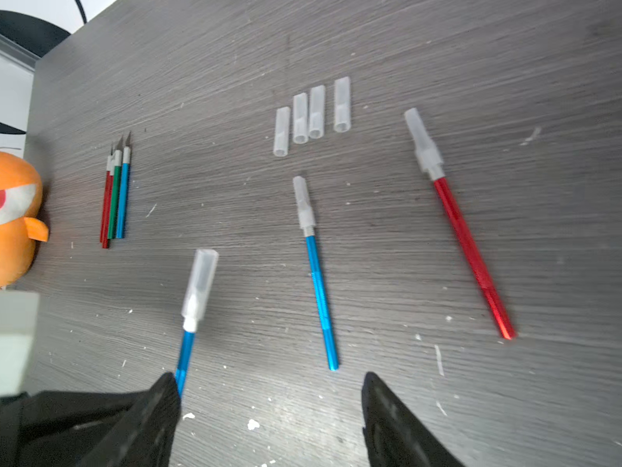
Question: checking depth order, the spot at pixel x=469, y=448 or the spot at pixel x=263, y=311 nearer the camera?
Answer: the spot at pixel x=469, y=448

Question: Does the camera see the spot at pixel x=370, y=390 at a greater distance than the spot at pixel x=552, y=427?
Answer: no

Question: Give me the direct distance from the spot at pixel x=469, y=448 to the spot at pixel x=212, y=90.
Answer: roughly 35.6 centimeters

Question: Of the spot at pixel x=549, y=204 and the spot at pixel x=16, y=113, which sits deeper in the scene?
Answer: the spot at pixel x=16, y=113

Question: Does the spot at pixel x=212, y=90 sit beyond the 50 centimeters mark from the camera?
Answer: no

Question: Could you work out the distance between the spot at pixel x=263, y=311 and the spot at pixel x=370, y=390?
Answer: roughly 15.1 centimeters

